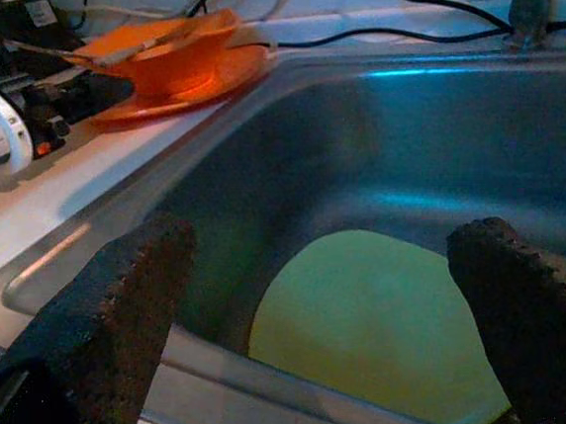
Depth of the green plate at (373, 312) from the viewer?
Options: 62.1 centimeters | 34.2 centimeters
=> 34.2 centimeters
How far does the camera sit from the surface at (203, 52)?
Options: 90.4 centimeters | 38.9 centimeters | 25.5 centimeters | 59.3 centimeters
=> 38.9 centimeters
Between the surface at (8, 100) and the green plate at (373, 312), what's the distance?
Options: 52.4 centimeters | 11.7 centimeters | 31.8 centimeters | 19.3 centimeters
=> 31.8 centimeters
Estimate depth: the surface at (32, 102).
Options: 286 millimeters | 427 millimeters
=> 286 millimeters
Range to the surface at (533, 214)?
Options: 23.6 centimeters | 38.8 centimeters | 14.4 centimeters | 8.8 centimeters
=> 38.8 centimeters
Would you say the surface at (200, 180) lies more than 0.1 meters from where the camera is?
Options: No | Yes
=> Yes
